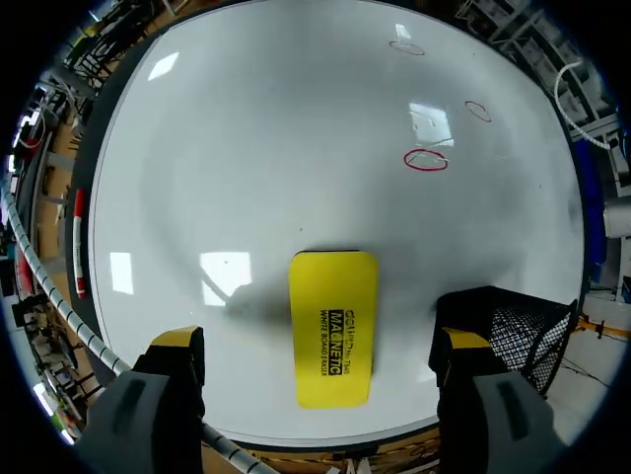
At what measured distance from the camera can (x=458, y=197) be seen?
0.143 m

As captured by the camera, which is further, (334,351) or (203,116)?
(203,116)

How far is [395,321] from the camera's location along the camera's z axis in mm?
139

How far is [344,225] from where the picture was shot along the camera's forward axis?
13.8cm

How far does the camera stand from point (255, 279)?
13.5 centimetres

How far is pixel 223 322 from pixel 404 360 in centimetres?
14.5

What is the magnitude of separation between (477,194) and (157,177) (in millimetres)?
282

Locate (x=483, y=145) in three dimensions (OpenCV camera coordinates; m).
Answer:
(0.166, -0.098, 0.146)

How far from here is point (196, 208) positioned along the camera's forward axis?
13.3 cm

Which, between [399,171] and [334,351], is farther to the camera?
[399,171]

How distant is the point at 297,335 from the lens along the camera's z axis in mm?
113

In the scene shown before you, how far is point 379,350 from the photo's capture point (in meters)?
0.139

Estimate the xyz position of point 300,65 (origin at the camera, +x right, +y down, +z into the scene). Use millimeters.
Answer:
(-19, -160, 138)

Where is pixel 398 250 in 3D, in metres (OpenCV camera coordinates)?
(0.055, 0.006, 0.140)

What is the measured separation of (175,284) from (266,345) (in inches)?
3.38

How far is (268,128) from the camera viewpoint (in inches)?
5.37

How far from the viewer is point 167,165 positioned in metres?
0.132

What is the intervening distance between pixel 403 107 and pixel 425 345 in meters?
0.202

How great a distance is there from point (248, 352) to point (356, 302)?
0.091 m
